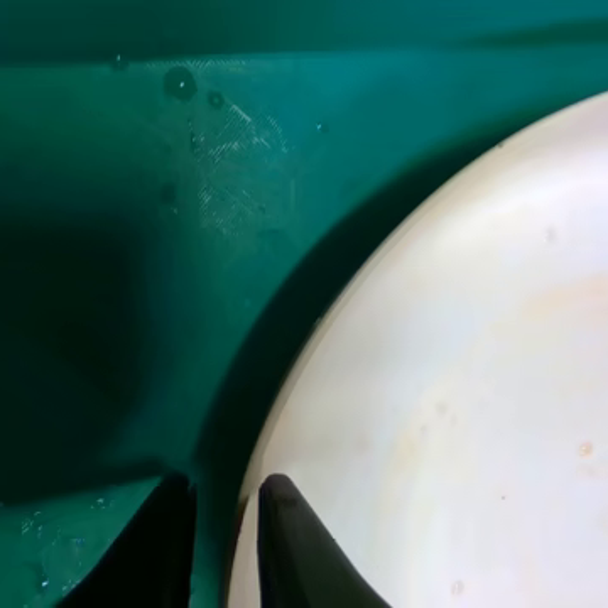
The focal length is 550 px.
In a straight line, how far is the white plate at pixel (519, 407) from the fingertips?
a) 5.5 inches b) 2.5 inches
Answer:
b)
